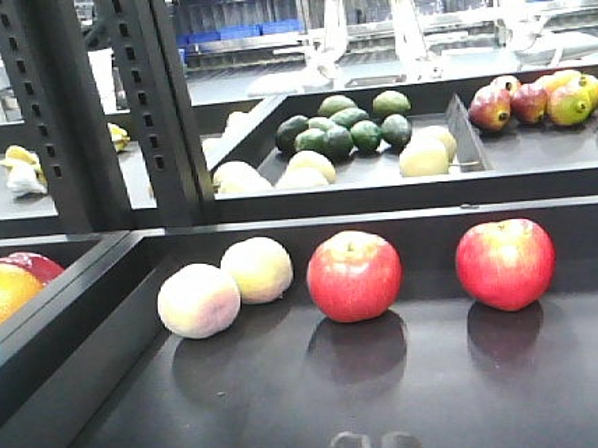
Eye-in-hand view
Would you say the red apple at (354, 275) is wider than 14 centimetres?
no
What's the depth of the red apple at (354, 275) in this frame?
It's about 681 millimetres away.
